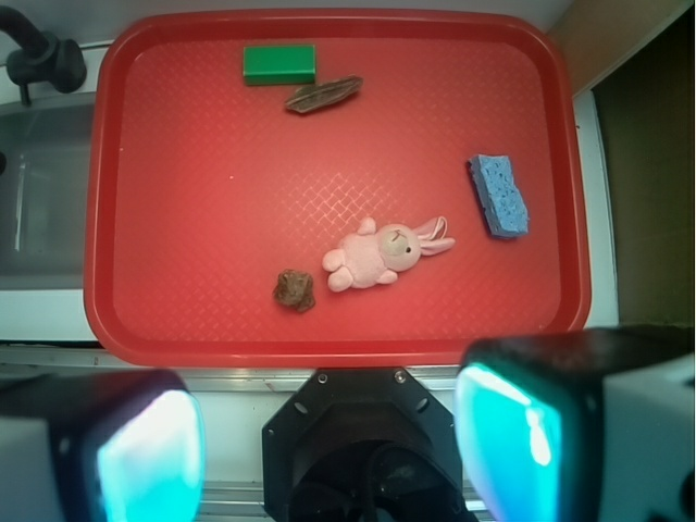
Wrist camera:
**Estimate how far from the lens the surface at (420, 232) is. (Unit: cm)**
28.7 cm

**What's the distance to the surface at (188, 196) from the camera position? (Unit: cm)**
29.1 cm

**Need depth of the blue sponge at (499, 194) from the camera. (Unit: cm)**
27.8 cm

